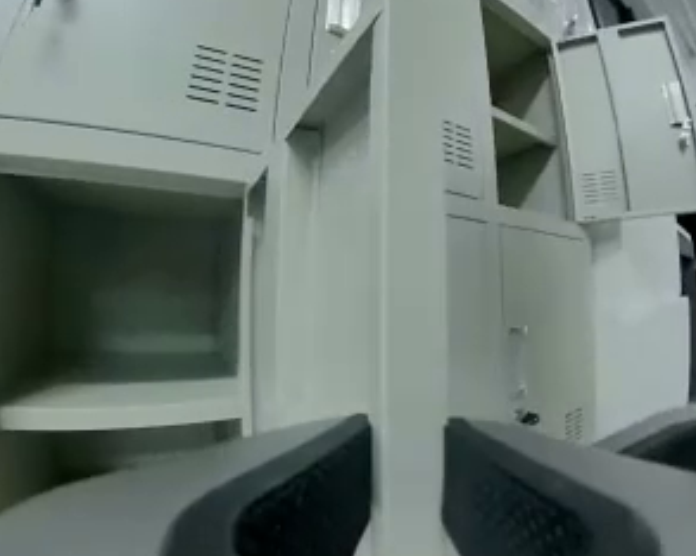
the camera and the spot at pixel (214, 67) more than 0.42 metres apart? Yes or no?

no

Give an estimate of the distance between the spot at pixel (459, 291) and the spot at pixel (538, 224).

Approximately 0.224 metres.

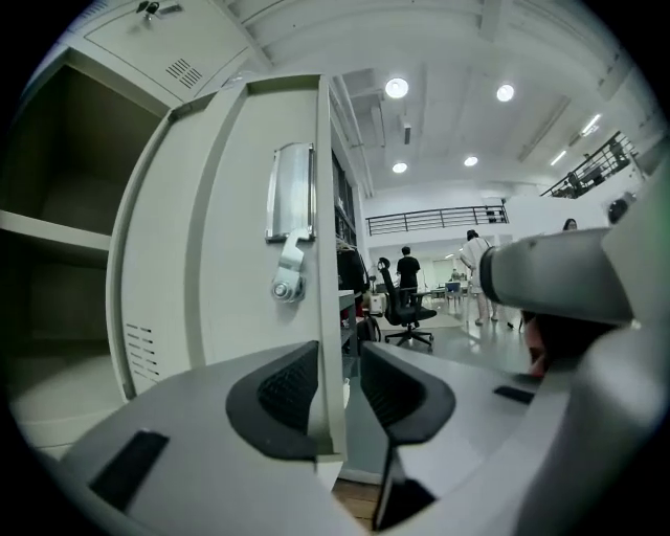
the camera and the spot at pixel (396, 294) more than 3.1 metres apart? Yes or no?

no

Give an estimate of the distance between the spot at pixel (469, 263) and the spot at pixel (453, 190).

Approximately 4.555 metres.

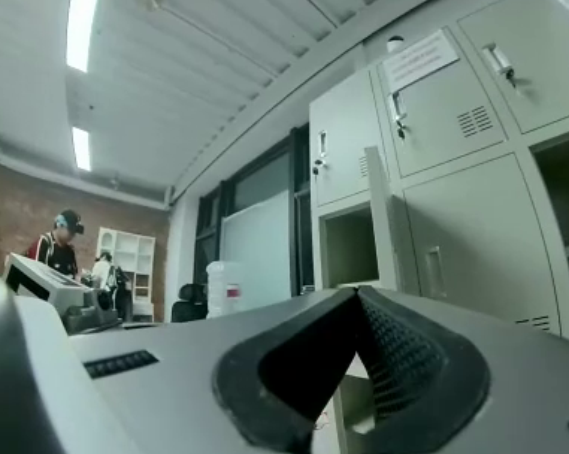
the camera and the spot at pixel (285, 160) more than 4 metres apart? Yes or no?

no

Give an estimate of the distance between the spot at pixel (176, 236) and the spot at pixel (278, 257).

Approximately 2.619 metres.

